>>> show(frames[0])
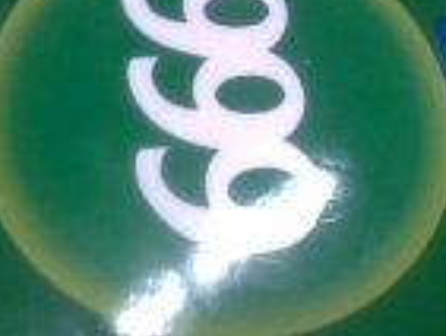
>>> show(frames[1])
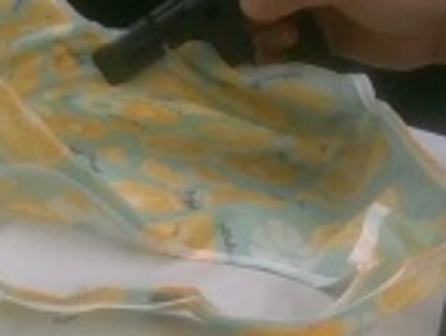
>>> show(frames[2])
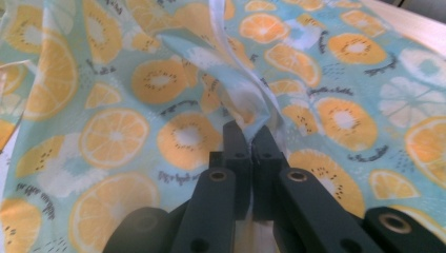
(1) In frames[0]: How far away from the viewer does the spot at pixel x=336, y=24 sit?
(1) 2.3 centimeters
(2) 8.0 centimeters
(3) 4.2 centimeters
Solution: (2)
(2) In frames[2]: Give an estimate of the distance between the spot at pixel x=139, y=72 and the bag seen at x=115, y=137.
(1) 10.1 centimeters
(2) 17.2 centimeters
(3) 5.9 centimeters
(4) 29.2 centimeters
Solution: (3)
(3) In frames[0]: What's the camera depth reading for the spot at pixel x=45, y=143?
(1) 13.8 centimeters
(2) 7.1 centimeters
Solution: (2)
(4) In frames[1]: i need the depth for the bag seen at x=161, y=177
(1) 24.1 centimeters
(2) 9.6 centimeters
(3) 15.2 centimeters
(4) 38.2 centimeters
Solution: (4)
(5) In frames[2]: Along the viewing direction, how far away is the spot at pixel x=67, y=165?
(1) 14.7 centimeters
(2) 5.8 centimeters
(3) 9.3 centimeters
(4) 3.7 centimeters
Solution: (1)
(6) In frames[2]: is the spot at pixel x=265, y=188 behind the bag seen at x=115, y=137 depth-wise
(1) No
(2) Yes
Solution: (1)
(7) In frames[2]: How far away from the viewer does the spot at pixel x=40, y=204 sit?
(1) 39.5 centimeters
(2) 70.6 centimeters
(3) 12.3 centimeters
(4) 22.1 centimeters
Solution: (3)
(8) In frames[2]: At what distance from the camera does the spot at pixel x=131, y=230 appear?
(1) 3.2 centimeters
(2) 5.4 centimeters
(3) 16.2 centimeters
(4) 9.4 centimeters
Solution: (2)
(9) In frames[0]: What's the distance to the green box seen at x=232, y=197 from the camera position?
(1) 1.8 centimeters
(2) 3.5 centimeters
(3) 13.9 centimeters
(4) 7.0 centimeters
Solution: (4)
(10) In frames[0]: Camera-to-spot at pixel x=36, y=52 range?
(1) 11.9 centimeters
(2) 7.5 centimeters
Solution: (2)
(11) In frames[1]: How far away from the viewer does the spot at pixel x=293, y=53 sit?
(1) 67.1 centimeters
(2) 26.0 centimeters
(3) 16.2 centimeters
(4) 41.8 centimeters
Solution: (4)
